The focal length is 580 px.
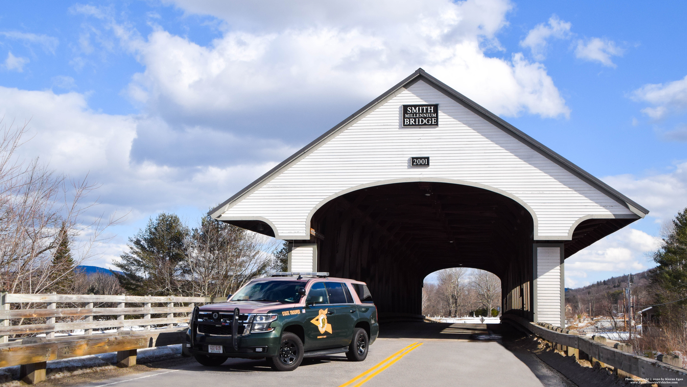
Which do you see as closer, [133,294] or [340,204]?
[340,204]

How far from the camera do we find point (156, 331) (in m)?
12.6

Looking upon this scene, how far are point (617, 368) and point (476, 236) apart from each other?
3153 centimetres

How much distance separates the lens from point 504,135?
20781mm

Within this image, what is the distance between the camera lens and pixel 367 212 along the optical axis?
1120 inches

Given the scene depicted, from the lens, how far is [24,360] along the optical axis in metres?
8.25

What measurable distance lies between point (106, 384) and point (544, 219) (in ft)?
50.8

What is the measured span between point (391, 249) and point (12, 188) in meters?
26.5

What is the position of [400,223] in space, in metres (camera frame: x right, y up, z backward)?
(3.44, -1.78, -34.53)

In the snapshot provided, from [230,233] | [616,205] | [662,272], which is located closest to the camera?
[616,205]

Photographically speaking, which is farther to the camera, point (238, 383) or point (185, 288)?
point (185, 288)

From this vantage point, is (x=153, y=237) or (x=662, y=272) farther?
(x=662, y=272)

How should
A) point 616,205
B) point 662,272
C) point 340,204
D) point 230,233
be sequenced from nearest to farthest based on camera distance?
point 616,205 < point 340,204 < point 230,233 < point 662,272

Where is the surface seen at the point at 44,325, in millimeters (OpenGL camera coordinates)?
(-6122, -2696, -11820)

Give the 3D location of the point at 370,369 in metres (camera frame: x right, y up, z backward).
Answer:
(0.54, -3.49, -11.42)

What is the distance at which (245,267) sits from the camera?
46.1 meters

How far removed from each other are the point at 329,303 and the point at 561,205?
1112 centimetres

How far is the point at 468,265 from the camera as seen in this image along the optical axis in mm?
63938

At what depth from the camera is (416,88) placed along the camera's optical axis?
2148cm

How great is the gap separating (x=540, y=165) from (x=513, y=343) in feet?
21.6

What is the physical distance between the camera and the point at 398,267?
44594mm

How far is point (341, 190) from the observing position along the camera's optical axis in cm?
2138

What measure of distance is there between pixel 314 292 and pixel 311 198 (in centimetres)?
954
